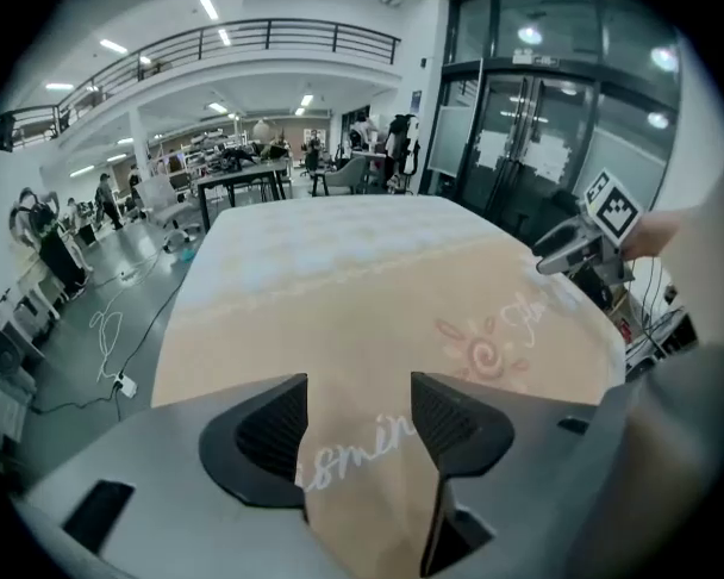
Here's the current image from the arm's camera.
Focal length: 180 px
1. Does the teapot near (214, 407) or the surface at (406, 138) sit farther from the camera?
I'd need a view that shows the teapot, and this one doesn't.
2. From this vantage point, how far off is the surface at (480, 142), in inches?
76.5 inches.
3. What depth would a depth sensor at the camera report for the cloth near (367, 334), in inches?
6.4 inches.
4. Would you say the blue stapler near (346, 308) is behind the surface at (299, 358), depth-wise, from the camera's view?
I don't see any blue stapler in this image.
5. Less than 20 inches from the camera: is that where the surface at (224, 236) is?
Yes.
